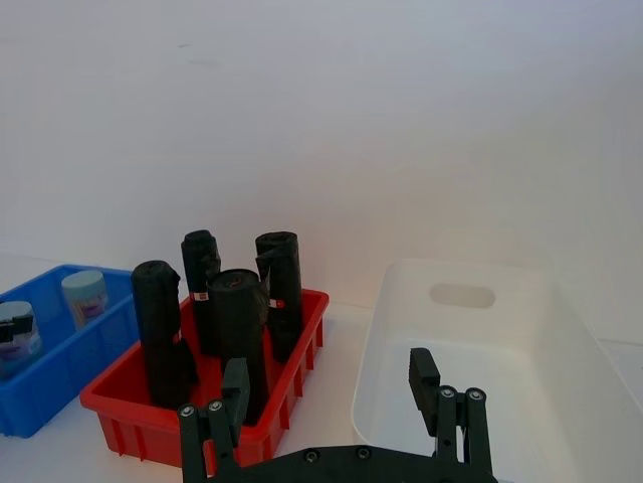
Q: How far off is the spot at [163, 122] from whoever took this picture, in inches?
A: 23.3
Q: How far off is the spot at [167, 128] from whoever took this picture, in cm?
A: 59.3
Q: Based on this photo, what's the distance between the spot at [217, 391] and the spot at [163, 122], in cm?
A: 39.6
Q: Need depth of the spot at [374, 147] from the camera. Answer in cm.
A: 51.9
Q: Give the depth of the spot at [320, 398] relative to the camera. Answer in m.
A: 0.442
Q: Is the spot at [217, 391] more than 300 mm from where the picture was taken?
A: Yes.
